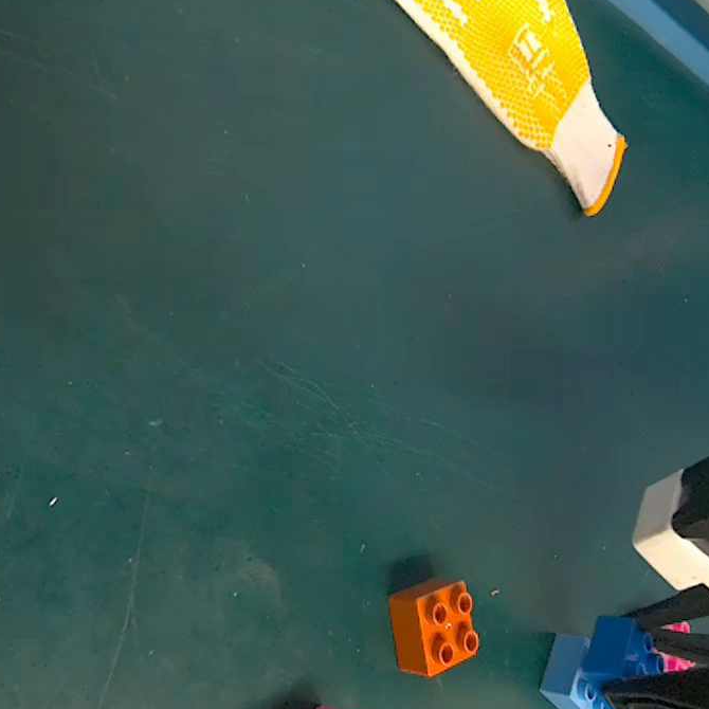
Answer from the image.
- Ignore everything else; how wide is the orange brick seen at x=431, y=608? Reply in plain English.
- roughly 3.6 centimetres
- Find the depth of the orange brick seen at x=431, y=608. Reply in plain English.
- The orange brick seen at x=431, y=608 sits about 30.2 centimetres away.
